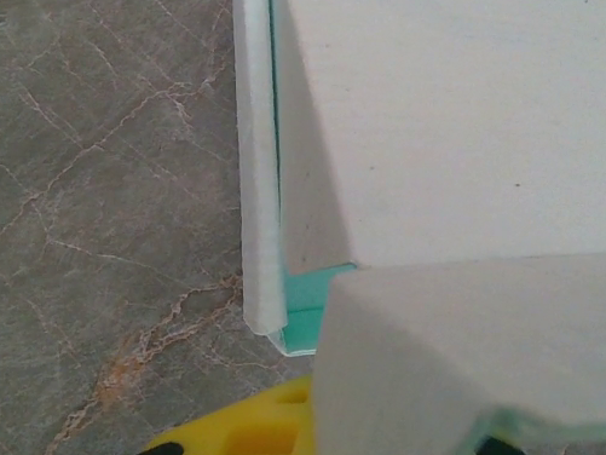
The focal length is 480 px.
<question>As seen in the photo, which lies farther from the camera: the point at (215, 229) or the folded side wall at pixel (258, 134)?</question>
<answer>The point at (215, 229)</answer>
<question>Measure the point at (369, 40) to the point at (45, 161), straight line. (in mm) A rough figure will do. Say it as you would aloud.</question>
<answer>Ninety-nine millimetres</answer>
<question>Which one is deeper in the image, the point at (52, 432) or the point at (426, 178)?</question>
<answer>The point at (52, 432)</answer>
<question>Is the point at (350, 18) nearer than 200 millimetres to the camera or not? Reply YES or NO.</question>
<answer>YES</answer>
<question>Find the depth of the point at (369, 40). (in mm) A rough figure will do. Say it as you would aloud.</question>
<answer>One hundred six millimetres</answer>
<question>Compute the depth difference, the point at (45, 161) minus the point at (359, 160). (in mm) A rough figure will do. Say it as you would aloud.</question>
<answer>Fifty-two millimetres</answer>
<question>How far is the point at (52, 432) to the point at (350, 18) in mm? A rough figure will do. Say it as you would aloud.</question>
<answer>One hundred thirty-six millimetres</answer>
